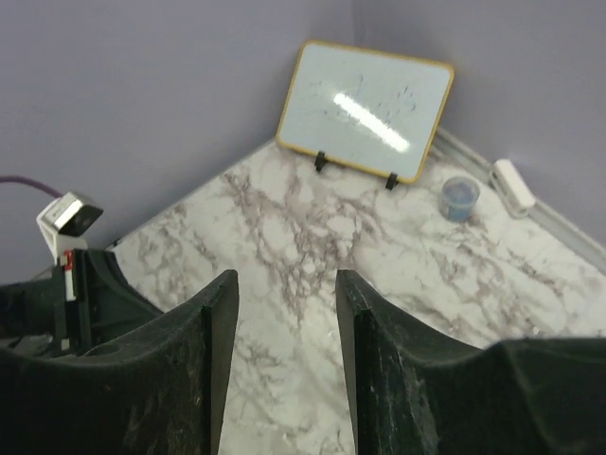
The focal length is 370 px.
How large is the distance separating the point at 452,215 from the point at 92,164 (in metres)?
0.631

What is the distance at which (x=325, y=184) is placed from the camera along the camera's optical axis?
0.731m

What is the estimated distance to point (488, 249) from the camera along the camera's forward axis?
0.611 m

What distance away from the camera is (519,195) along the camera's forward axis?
23.89 inches

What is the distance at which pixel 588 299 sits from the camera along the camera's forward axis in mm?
547

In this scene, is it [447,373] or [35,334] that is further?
[35,334]

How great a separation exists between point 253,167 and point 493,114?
1.512 feet

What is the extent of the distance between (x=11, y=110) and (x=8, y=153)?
72 mm

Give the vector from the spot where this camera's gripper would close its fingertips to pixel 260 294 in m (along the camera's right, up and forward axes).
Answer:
(-0.069, -0.094, 0.495)

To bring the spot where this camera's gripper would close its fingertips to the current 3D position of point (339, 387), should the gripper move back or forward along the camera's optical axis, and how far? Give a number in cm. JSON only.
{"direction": "forward", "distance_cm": 40.1}

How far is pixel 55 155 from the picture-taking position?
60.3 cm

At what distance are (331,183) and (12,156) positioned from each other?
0.529 meters

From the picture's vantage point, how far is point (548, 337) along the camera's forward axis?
1.743ft

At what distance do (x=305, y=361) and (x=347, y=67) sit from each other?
53.2 cm

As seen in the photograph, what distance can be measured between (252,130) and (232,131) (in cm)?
4.9

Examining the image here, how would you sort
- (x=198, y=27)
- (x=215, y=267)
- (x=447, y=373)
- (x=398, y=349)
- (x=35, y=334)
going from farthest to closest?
(x=215, y=267), (x=198, y=27), (x=35, y=334), (x=398, y=349), (x=447, y=373)

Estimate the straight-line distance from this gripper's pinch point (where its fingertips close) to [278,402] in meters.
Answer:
0.472

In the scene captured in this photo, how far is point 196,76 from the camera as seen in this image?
2.148 feet

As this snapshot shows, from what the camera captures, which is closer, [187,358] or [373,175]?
[187,358]

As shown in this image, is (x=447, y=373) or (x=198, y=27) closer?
(x=447, y=373)

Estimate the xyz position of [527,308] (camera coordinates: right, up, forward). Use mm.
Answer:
(336, -119, 556)

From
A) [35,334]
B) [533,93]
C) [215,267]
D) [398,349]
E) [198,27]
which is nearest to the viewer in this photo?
[398,349]

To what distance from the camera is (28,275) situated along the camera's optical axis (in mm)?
732

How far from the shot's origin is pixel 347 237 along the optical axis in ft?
2.188

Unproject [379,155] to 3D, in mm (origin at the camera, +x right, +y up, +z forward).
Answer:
(137, 135, 689)

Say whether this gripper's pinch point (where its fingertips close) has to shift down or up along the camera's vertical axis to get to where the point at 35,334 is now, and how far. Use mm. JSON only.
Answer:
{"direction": "down", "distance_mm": 86}

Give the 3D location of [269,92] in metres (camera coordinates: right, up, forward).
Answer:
(-0.074, 0.284, 0.772)
